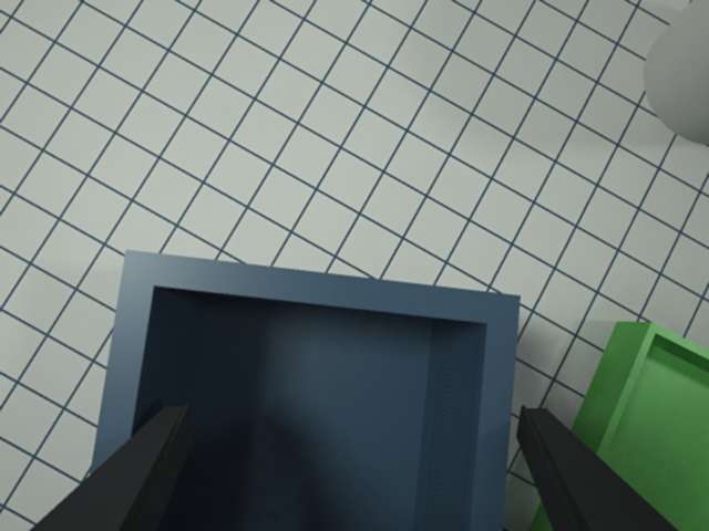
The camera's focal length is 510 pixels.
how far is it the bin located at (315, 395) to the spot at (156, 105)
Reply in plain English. The real-world distance between the bin located at (315, 395) and the spot at (156, 105) is approximately 4.3in.
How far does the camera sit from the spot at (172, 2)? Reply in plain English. Along the camera's viewing axis, the spot at (172, 2) is 6.9in out.
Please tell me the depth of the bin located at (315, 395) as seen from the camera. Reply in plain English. The picture puts the bin located at (315, 395) at a depth of 6.4in.
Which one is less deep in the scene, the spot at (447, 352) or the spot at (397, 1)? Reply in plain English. Between the spot at (447, 352) and the spot at (397, 1), the one that comes first in depth is the spot at (447, 352).
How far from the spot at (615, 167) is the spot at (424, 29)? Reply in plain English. The vector from the spot at (424, 29) to the spot at (615, 167) has a length of 3.3in.
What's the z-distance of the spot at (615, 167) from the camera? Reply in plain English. The picture puts the spot at (615, 167) at a depth of 7.0in.
